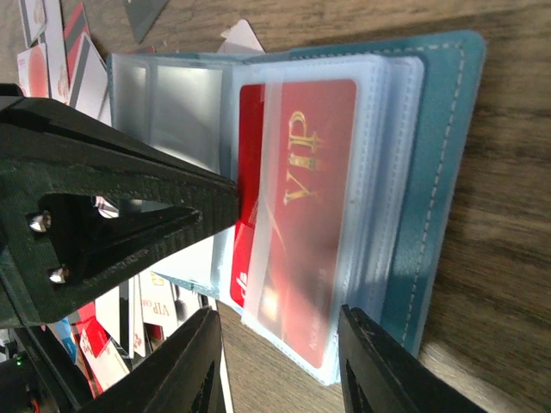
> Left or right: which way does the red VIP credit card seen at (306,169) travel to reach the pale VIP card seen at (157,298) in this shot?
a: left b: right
a
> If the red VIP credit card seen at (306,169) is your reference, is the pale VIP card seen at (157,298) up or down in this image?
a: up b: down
b
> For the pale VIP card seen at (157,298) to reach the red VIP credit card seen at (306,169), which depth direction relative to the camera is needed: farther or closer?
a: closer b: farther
a
